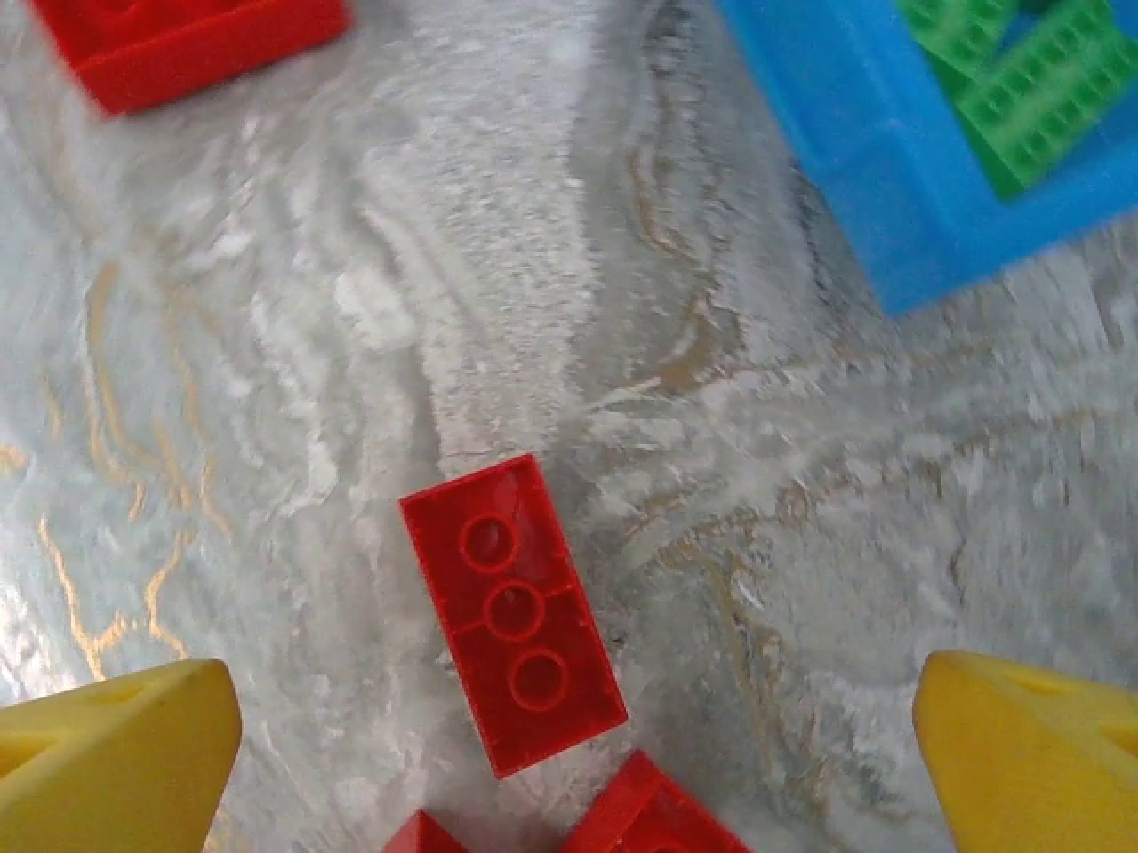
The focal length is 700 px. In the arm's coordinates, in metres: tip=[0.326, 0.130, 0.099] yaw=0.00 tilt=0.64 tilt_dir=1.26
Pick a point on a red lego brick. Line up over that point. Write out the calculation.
Red lego brick: pixel (520, 629)
Spot straight below the gripper: (515, 633)
Offset right in the image ≈ 0.001 m
Offset up in the image ≈ 0.000 m
Image right, in the arm's axes = (cos(yaw), sin(yaw)) = (cos(0.00), sin(0.00)) = (1.000, 0.000)
Image up, in the arm's axes = (-sin(yaw), cos(yaw)) = (0.000, 1.000)
Move = offset right · image right + offset up · image up = 0.001 · (1.000, 0.000) + 0.000 · (0.000, 1.000) = (0.001, 0.000) m
Goal = tip + move = (0.326, 0.130) + (0.001, 0.000) = (0.327, 0.130) m
Length of the move = √(0.001² + 0.000²) = 0.001 m
Lined up before moving (within 0.02 m)? 0.001 < 0.02, so yes
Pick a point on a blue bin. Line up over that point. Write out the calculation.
Blue bin: pixel (843, 75)
Spot straight below the gripper: (515, 633)
Offset right in the image ≈ 0.072 m
Offset up in the image ≈ 0.123 m
Image right, in the arm's axes = (cos(yaw), sin(yaw)) = (cos(0.00), sin(0.00)) = (1.000, 0.000)
Image up, in the arm's axes = (-sin(yaw), cos(yaw)) = (0.000, 1.000)
Move = offset right · image right + offset up · image up = 0.072 · (1.000, 0.000) + 0.123 · (0.000, 1.000) = (0.072, 0.123) m
Goal = tip + move = (0.326, 0.130) + (0.072, 0.123) = (0.398, 0.253) m
Length of the move = √(0.072² + 0.123²) = 0.143 m
Lined up before moving (within 0.02 m)? 0.143 ≥ 0.02, so no
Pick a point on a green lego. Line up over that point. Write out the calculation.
Green lego: pixel (1033, 105)
Spot straight below the gripper: (515, 633)
Offset right in the image ≈ 0.149 m
Offset up in the image ≈ 0.140 m
Image right, in the arm's axes = (cos(yaw), sin(yaw)) = (cos(0.00), sin(0.00)) = (1.000, 0.000)
Image up, in the arm's axes = (-sin(yaw), cos(yaw)) = (0.000, 1.000)
Move = offset right · image right + offset up · image up = 0.149 · (1.000, 0.000) + 0.140 · (0.000, 1.000) = (0.149, 0.140) m
Goal = tip + move = (0.326, 0.130) + (0.149, 0.140) = (0.475, 0.270) m
Length of the move = √(0.149² + 0.140²) = 0.204 m
Lined up before moving (within 0.02 m)? 0.204 ≥ 0.02, so no
